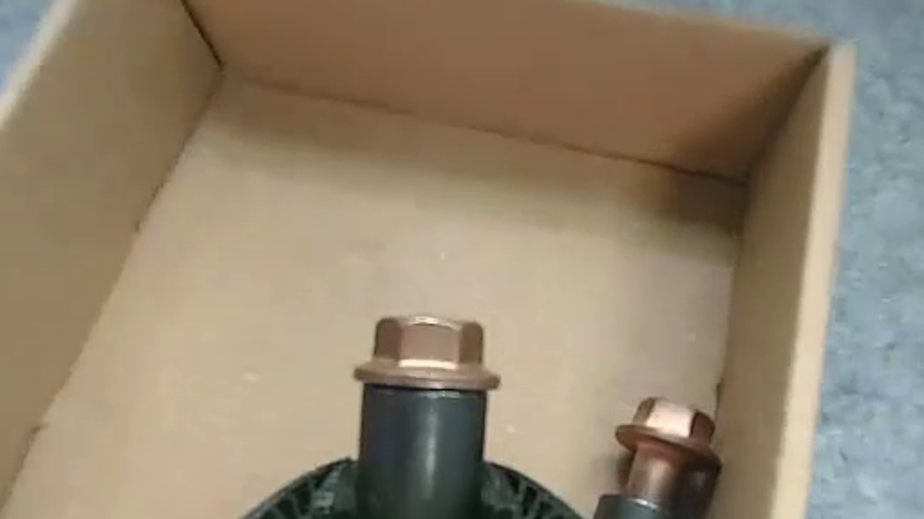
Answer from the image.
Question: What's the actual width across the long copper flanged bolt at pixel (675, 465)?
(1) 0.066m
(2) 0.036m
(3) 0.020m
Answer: 3

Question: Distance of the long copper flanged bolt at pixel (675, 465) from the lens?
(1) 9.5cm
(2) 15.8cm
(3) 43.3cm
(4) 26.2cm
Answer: 2

